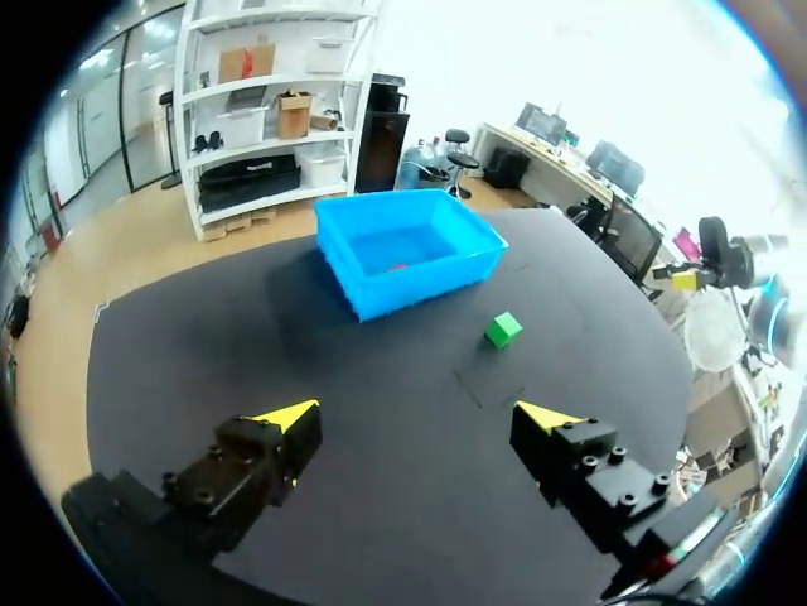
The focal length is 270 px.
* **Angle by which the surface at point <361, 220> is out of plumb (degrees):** 5
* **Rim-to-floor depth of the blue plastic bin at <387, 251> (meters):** 0.07
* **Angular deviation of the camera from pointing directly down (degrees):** 43
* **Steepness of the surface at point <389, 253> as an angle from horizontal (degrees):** 4
